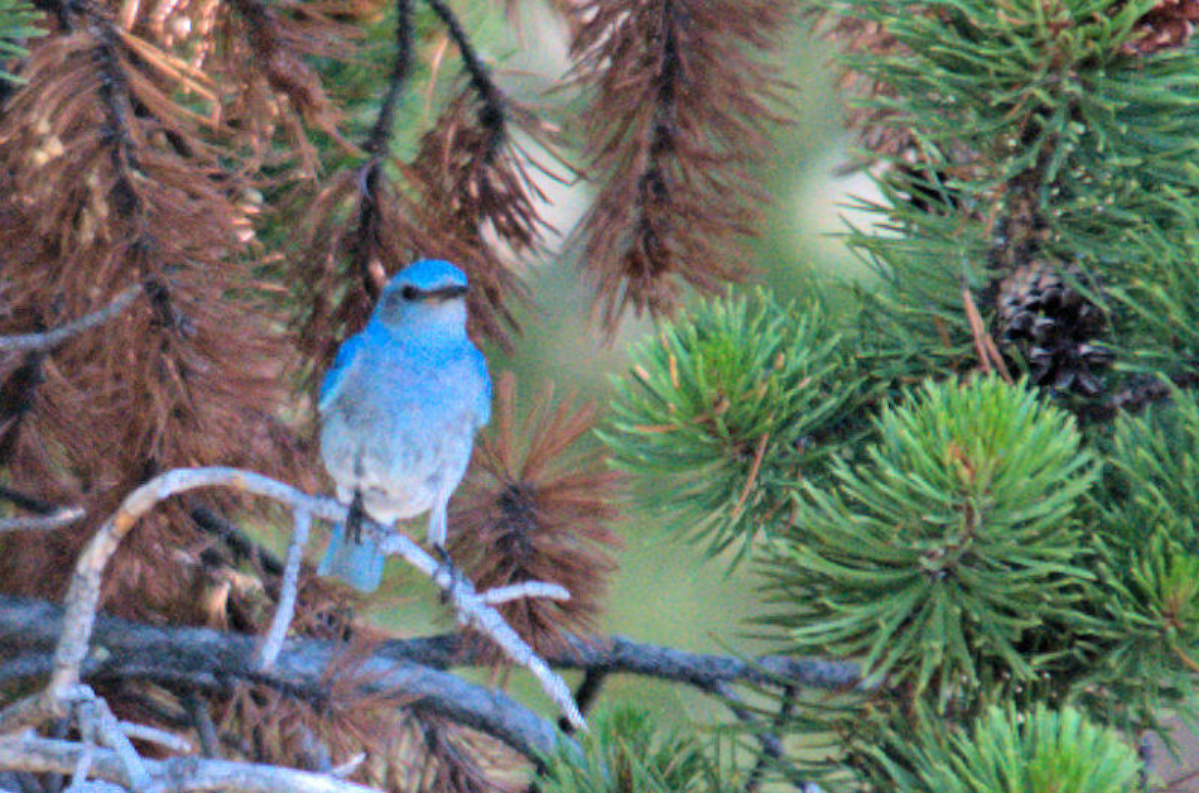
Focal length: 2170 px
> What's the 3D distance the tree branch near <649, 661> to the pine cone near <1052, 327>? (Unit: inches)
Roughly 10.8 inches
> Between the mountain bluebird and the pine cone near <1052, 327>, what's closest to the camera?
The pine cone
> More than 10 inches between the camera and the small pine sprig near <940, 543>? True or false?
True
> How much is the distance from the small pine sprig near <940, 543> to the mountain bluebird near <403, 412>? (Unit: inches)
Roughly 20.2 inches
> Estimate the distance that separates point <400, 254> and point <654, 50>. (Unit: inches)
Roughly 5.2 inches
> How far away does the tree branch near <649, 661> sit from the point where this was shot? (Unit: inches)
Roughly 35.8 inches
